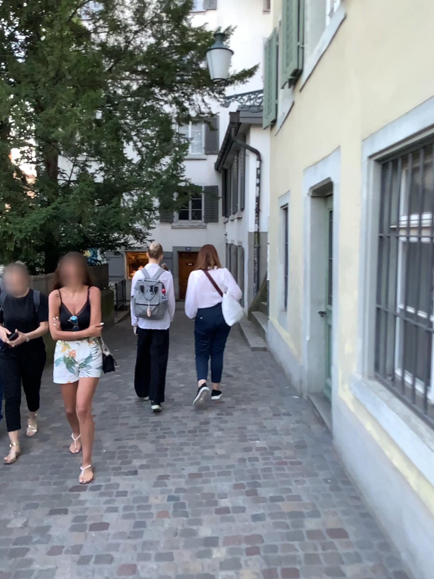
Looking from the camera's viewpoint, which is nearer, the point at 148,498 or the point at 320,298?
the point at 148,498

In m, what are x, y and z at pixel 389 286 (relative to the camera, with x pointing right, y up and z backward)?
(1.07, 0.02, -3.06)

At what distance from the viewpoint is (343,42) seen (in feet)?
11.1

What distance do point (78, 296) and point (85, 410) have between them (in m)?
0.82

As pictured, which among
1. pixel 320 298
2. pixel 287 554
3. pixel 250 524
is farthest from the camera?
pixel 320 298

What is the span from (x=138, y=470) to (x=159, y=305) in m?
1.79

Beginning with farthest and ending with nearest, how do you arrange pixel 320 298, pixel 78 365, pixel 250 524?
pixel 320 298, pixel 78 365, pixel 250 524

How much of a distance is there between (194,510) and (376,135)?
2.42m

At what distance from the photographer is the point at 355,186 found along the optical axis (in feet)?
10.2

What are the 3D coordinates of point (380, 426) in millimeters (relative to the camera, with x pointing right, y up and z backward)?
(911, -762, -2753)

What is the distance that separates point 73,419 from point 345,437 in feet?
6.35

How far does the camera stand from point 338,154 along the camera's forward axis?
3.52m

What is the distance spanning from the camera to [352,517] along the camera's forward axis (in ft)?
9.19

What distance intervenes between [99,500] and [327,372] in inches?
105

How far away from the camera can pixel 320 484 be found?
10.6 ft

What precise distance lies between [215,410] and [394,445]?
2586 millimetres

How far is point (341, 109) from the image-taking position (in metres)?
3.47

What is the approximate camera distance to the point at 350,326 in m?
3.18

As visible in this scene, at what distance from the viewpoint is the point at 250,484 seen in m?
3.25

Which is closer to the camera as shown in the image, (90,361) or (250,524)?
(250,524)

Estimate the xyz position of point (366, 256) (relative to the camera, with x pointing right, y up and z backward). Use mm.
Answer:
(944, 207, -3108)

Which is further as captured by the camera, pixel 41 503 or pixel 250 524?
pixel 41 503

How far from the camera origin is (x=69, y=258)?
3.62 meters
